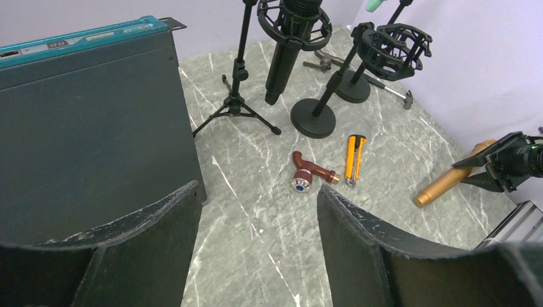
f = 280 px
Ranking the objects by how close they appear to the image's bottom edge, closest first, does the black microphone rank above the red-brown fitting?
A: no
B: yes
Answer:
A
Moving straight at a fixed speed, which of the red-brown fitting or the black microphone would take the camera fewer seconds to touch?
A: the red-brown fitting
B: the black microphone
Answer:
B
